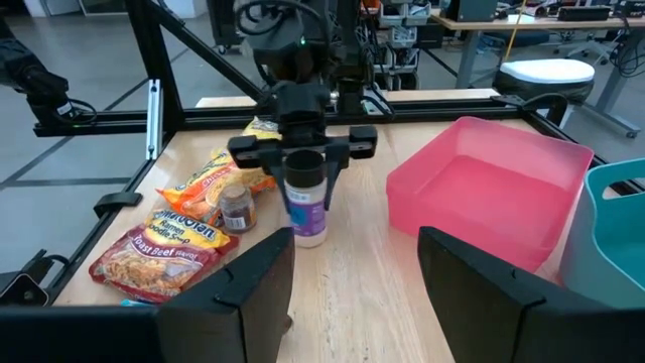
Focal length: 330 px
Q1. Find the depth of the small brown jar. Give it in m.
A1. roughly 0.395m

